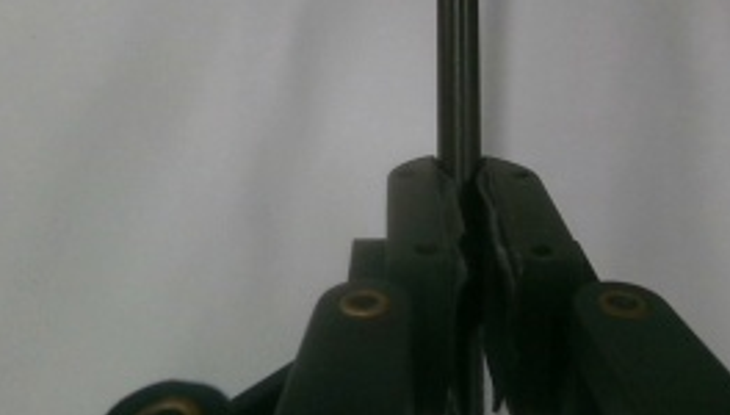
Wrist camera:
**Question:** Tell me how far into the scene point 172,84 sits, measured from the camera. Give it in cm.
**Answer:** Maybe 17.2 centimetres.

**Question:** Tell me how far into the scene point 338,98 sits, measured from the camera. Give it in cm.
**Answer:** Maybe 16.9 centimetres.

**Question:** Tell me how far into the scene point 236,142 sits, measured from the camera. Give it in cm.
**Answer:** Maybe 16.5 centimetres.

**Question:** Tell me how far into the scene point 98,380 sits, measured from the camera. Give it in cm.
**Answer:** Maybe 14.3 centimetres.

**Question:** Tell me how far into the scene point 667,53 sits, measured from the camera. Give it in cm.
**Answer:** Maybe 17.4 centimetres.

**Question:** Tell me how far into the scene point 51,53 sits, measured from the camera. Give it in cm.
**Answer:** Maybe 17.6 centimetres.

